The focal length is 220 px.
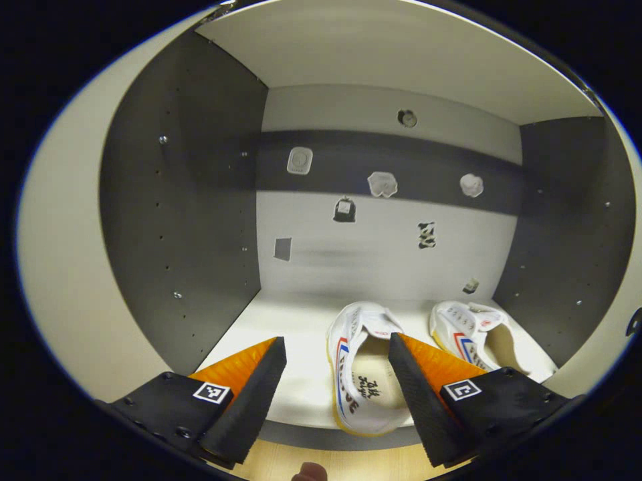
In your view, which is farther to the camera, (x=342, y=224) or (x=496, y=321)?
(x=342, y=224)

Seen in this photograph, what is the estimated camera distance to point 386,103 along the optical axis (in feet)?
0.910

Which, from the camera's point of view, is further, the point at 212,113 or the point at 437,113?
the point at 437,113

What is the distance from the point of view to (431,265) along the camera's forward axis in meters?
0.354

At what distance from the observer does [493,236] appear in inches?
12.23

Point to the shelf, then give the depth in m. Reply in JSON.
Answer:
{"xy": [284, 329], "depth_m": 0.295}

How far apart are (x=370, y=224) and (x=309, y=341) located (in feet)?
0.756

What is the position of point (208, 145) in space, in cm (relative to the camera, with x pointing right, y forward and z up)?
(-13.1, 19.9, 12.3)

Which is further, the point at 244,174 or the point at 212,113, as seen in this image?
the point at 244,174

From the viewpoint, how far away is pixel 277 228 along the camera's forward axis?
0.375 metres

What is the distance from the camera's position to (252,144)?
0.307 metres

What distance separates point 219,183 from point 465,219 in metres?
0.396

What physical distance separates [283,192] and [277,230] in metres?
0.077

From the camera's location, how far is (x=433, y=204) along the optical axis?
321 millimetres

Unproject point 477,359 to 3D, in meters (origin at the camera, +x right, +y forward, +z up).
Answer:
(0.162, 0.144, -0.143)

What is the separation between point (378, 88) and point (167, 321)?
472 mm

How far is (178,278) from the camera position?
0.179 m

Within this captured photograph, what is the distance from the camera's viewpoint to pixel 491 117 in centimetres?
24.2
